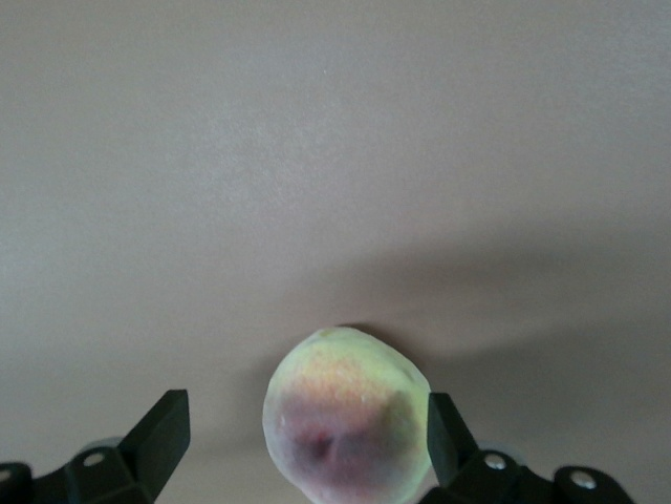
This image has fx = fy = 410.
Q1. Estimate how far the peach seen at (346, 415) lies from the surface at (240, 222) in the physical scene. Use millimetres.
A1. approx 112 millimetres

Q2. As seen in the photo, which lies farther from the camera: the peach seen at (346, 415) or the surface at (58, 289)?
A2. The more distant is the surface at (58, 289).

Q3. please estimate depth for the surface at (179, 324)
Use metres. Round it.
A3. I'd estimate 0.23 metres.

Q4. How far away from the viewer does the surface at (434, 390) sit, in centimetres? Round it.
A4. Somewhere near 21 centimetres.

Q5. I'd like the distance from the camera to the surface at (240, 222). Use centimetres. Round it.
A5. Roughly 21 centimetres.

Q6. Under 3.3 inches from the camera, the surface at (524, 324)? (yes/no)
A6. No

